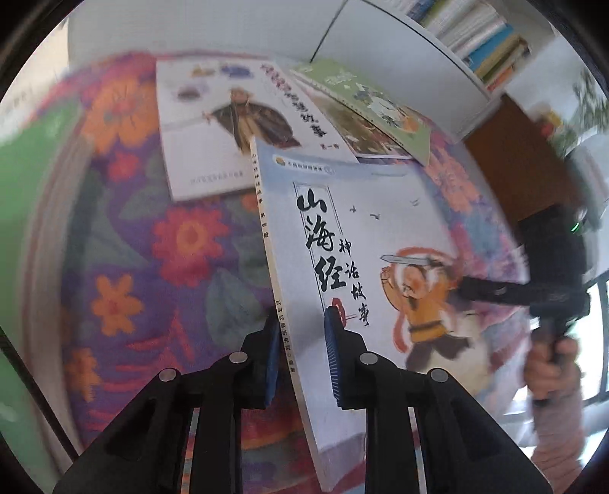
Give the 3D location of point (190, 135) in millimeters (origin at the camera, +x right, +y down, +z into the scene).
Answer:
(-85, -91, 148)

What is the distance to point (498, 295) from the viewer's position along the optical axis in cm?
16.9

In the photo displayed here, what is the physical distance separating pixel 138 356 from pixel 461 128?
0.832 metres

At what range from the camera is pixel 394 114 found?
30.6 cm

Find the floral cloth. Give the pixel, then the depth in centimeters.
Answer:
(152, 247), 11.0 centimeters

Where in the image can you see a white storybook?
[380,243]

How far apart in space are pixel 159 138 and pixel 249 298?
13.8 centimetres

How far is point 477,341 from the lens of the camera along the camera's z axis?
0.620 ft

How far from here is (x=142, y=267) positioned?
0.104 m

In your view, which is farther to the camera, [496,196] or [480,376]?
[496,196]

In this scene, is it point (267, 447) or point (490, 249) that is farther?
point (490, 249)

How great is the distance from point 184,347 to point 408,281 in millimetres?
164

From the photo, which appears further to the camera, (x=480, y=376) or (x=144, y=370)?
(x=480, y=376)

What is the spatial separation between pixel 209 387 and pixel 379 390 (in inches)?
1.93

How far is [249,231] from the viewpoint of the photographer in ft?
0.457

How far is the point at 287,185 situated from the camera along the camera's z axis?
154 millimetres

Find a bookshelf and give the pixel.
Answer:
[475, 38]

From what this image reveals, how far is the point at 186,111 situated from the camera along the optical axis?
0.155 m

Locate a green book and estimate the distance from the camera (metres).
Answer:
(373, 102), 0.293 metres

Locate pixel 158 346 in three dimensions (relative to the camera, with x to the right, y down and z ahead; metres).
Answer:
(-0.071, 0.046, 0.093)

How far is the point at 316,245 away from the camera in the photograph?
141mm
